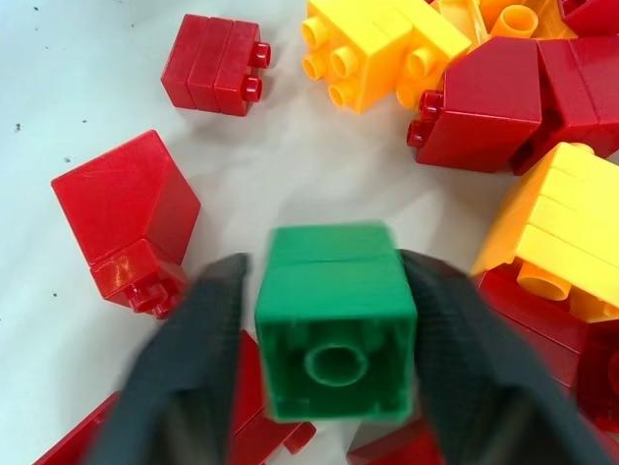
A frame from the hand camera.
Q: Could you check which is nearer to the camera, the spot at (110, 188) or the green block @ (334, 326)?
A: The green block @ (334, 326).
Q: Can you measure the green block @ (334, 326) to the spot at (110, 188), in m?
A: 0.07 meters.
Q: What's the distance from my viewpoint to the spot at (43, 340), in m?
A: 0.12 meters.
